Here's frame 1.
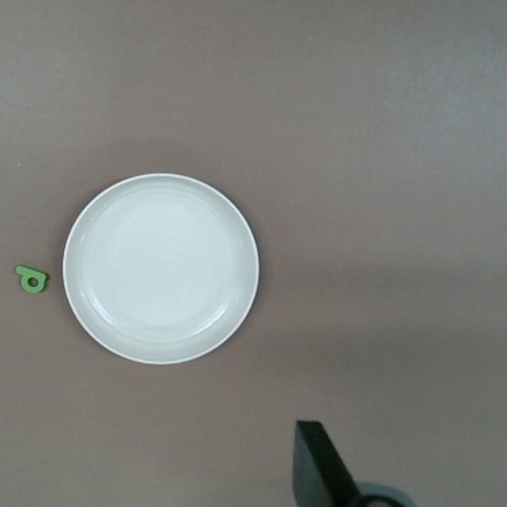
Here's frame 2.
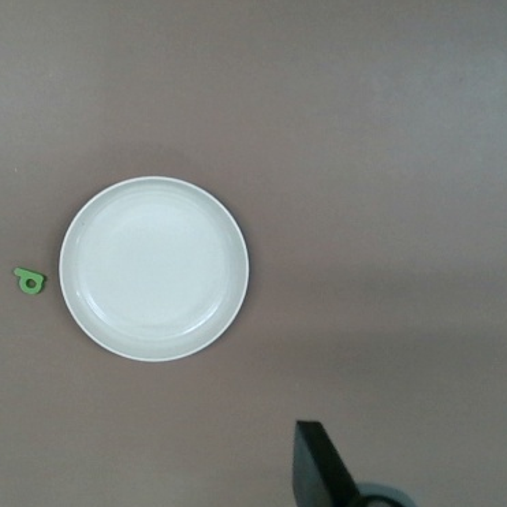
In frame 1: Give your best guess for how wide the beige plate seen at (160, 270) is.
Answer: 202 mm
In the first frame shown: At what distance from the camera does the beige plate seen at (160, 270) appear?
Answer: 558 mm
